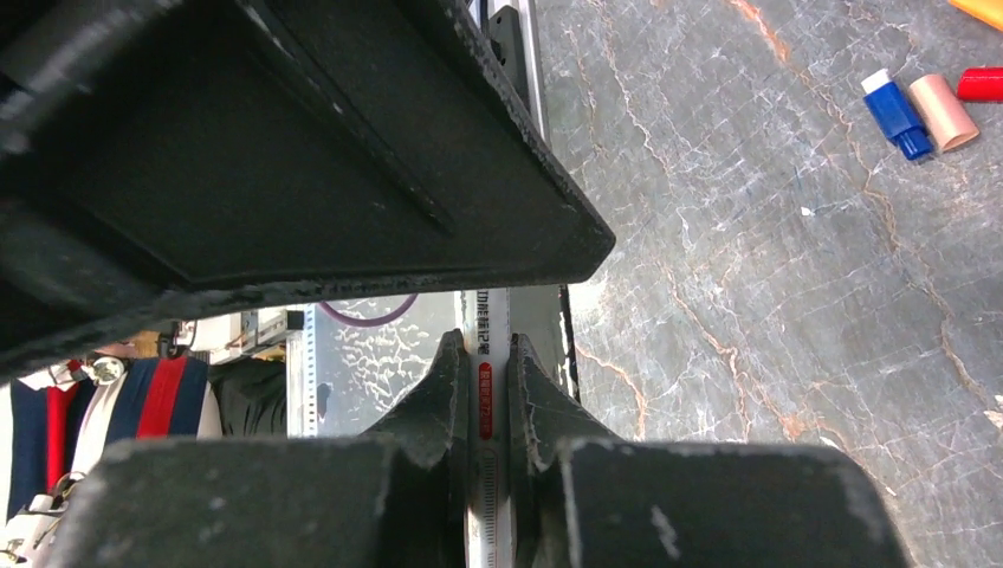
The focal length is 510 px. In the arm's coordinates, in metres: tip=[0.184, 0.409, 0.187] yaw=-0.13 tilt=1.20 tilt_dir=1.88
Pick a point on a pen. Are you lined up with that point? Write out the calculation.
Pen: pixel (485, 310)
Where the gripper would land if lowered straight down: (747, 344)
Gap right in the image ≈ 0.022 m, ignoring height (the point only appears left of the landing spot because of the viewpoint)
Gap up in the image ≈ 0.007 m
Image right, in the arm's axes = (cos(yaw), sin(yaw)) = (cos(-0.13), sin(-0.13)) = (0.992, -0.130)
Image up, in the arm's axes = (-sin(yaw), cos(yaw)) = (0.130, 0.992)
Move = gap right · image right + gap up · image up = 0.022 · (0.992, -0.130) + 0.007 · (0.130, 0.992) = (0.023, 0.004) m
Goal = tip + move = (0.184, 0.409) + (0.023, 0.004) = (0.207, 0.413) m
Distance to move = √(0.023² + 0.004²) = 0.023 m
Lined up (within 0.02 m)? 0.023 ≥ 0.02, so no
